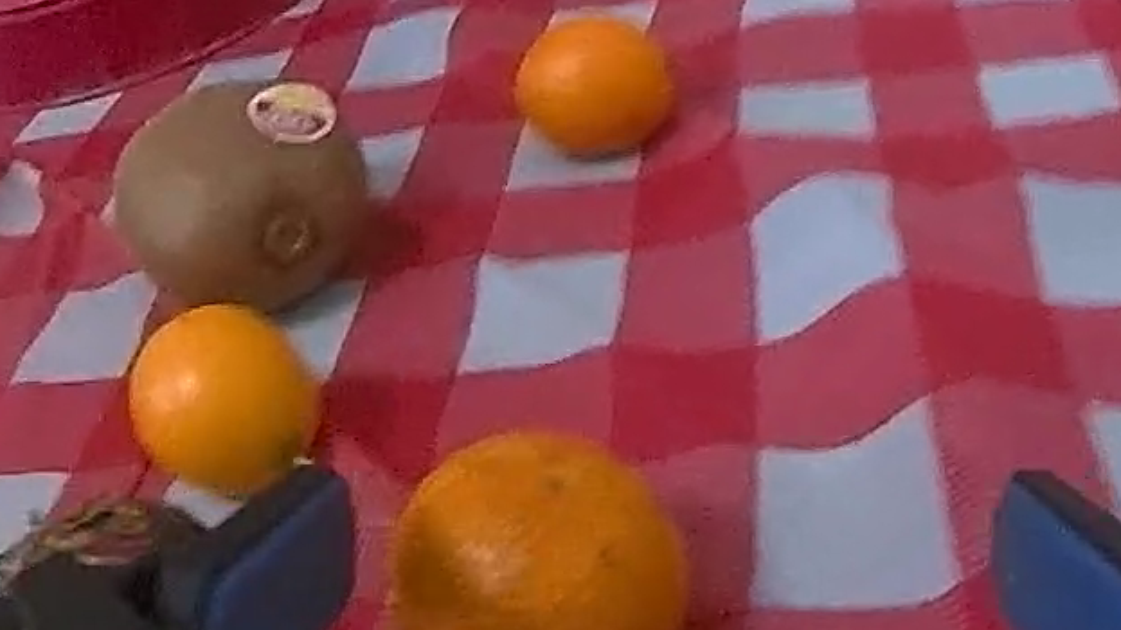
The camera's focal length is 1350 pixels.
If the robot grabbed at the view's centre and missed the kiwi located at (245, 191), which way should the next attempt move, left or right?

left

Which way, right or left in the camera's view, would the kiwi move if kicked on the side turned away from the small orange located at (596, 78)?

right

